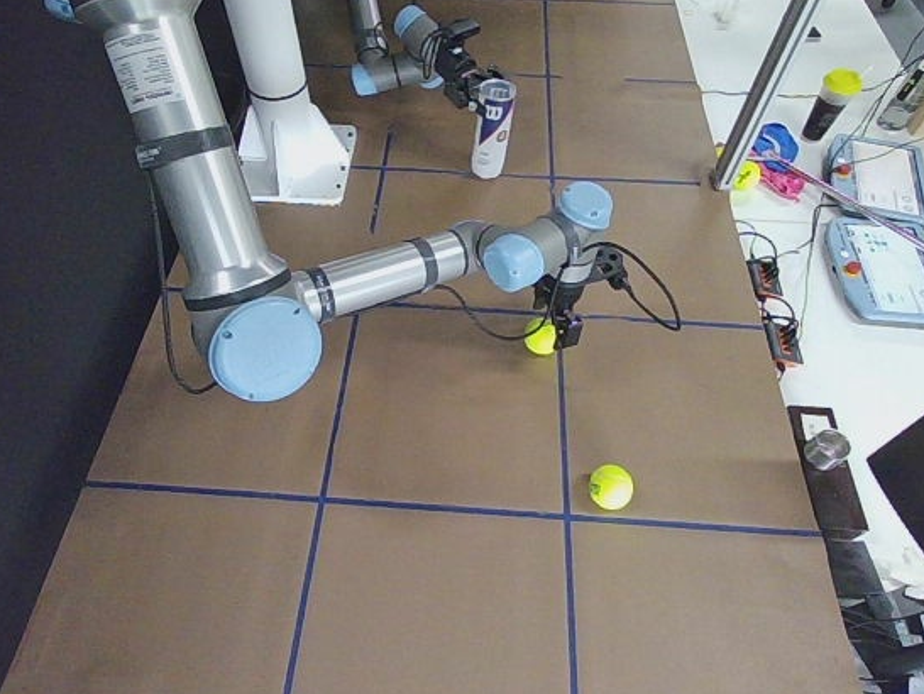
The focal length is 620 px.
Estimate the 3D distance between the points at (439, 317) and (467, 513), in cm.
39.0
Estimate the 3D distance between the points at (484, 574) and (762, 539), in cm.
44.4
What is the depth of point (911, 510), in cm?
94.1
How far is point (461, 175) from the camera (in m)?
1.48
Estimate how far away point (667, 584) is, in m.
0.95
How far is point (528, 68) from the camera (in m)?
1.72
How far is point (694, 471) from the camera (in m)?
1.05
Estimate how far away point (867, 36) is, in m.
2.00
